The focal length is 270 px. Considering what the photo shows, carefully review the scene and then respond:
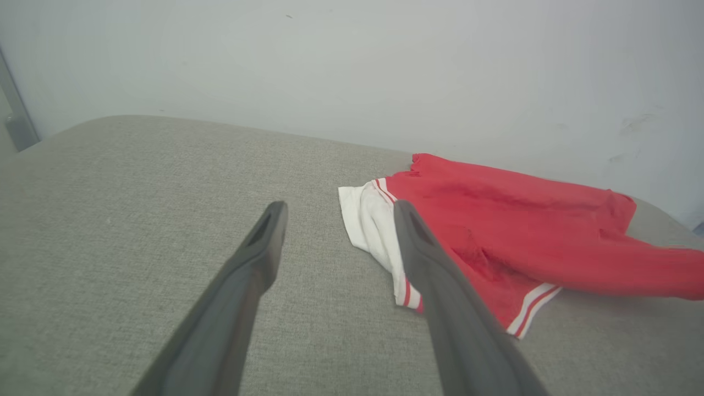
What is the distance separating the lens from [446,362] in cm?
6.0

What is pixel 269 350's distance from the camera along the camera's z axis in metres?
0.17

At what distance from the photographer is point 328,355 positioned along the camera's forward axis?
0.18 meters

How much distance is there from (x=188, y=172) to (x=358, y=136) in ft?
1.33

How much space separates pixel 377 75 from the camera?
1.848ft

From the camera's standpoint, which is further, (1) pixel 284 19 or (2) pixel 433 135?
(2) pixel 433 135

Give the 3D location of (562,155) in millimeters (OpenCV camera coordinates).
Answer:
(546, -84, 672)

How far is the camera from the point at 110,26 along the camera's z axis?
50.4cm

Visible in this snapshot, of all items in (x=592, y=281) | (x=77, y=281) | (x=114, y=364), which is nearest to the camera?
(x=114, y=364)

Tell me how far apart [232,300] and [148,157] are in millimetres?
343

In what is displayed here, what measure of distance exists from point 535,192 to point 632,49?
0.50 m

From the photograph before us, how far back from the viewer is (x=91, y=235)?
0.712 feet

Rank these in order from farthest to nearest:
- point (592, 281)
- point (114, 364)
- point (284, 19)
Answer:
point (284, 19) → point (592, 281) → point (114, 364)

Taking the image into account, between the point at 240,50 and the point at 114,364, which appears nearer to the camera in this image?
the point at 114,364

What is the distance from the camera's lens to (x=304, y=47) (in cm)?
53.2

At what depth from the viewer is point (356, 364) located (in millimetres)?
176

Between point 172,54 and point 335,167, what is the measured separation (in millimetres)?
447

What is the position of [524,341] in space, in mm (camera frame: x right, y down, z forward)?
(139, 122, 207)

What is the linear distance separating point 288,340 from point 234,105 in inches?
21.53

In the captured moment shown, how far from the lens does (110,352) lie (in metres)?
0.16

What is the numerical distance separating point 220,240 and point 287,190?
0.09 m

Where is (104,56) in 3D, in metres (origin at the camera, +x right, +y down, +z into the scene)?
(-0.507, -0.274, 0.534)

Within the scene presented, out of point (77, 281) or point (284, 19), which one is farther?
point (284, 19)
